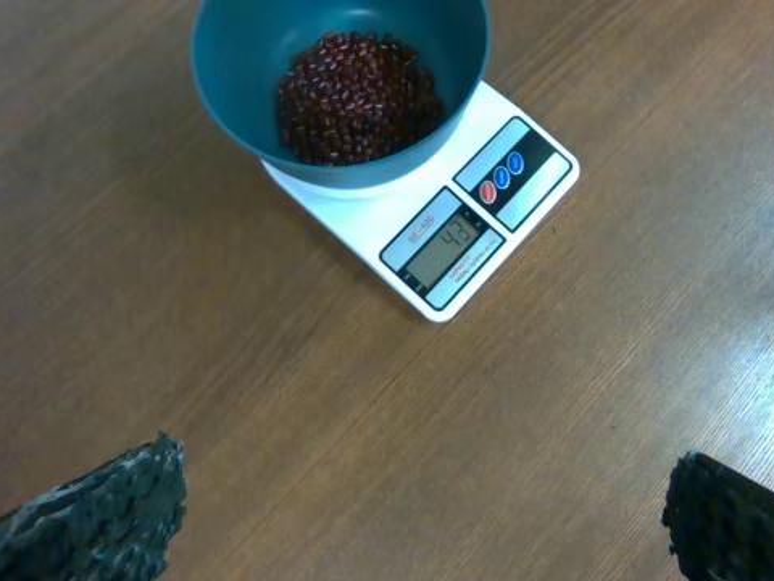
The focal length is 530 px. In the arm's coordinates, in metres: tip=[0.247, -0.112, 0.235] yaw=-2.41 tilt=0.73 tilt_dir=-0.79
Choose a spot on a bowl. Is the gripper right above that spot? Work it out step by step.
Bowl: at (252, 33)
Spot straight below the gripper: (448, 450)
Error right in the image ≈ -0.123 m
Error up in the image ≈ 0.255 m
Image right, in the arm's axes = (cos(yaw), sin(yaw)) = (cos(-2.41), sin(-2.41)) = (-0.744, -0.668)
Image up, in the arm's axes = (-sin(yaw), cos(yaw)) = (0.668, -0.744)
Move = error right × image right + error up × image up = -0.123 × (-0.744, -0.668) + 0.255 × (0.668, -0.744) = (0.262, -0.108) m
Goal = tip + move = (0.247, -0.112) + (0.262, -0.108) = (0.509, -0.220) m
Length of the move = √(0.262² + (-0.108)²) = 0.283 m
Lined up (within 0.02 m)? 0.283 ≥ 0.02, so no
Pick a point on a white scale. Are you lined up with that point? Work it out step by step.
White scale: at (436, 225)
Spot straight below the gripper: (448, 450)
Error right in the image ≈ -0.008 m
Error up in the image ≈ 0.144 m
Image right, in the arm's axes = (cos(yaw), sin(yaw)) = (cos(-2.41), sin(-2.41)) = (-0.744, -0.668)
Image up, in the arm's axes = (-sin(yaw), cos(yaw)) = (0.668, -0.744)
Move = error right × image right + error up × image up = -0.008 × (-0.744, -0.668) + 0.144 × (0.668, -0.744) = (0.102, -0.102) m
Goal = tip + move = (0.247, -0.112) + (0.102, -0.102) = (0.349, -0.214) m
Length of the move = √(0.102² + (-0.102)²) = 0.144 m
Lined up (within 0.02 m)? 0.144 ≥ 0.02, so no
